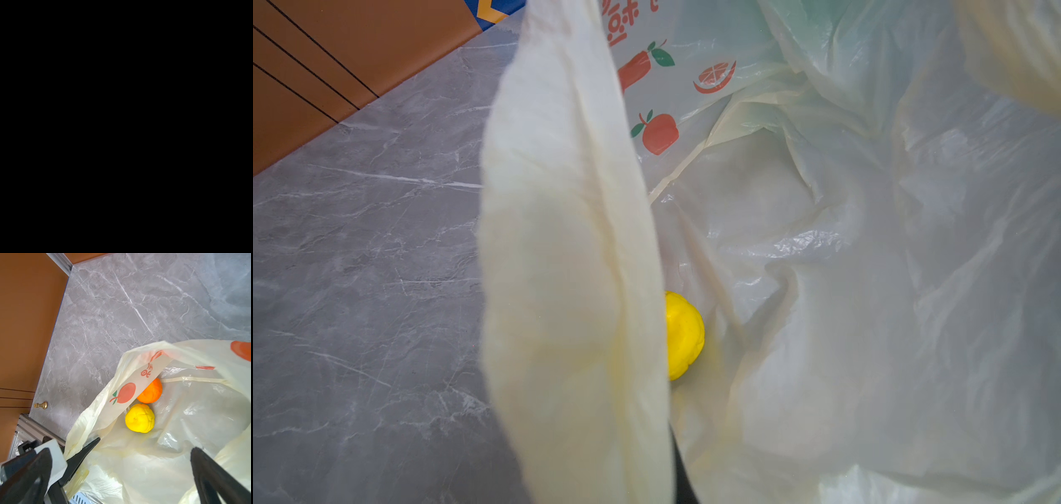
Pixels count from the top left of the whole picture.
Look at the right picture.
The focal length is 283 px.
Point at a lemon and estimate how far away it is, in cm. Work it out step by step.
Position in the image: (684, 336)
Edge pixels: (684, 298), (687, 369)
Apparent size = √((687 - 684)² + (369 - 298)²) = 71 px
Physical size ≈ 5.6 cm
Distance from the camera = focal length × physical size / apparent size = 283 × 5.6 / 71 = 22.3 cm
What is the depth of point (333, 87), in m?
0.434
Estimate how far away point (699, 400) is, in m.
0.242
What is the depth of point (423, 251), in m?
0.333
